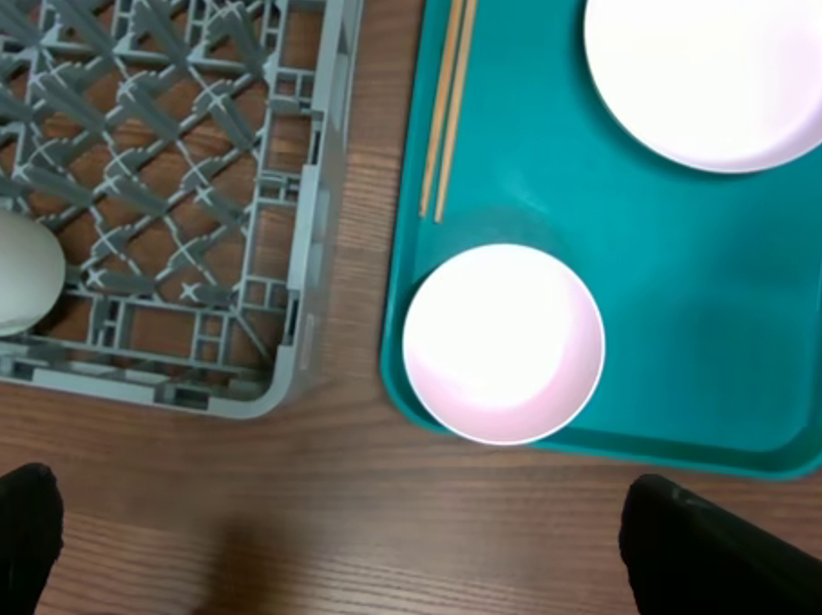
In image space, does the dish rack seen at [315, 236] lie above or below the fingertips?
Above
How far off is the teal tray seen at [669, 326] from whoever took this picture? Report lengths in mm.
393 millimeters
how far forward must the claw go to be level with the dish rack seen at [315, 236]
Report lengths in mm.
239 millimeters
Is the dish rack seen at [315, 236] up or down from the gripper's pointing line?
Down
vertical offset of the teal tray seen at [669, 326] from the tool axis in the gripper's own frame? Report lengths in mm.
Down 122 millimeters
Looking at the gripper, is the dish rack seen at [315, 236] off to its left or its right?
Left
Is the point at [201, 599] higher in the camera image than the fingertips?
No
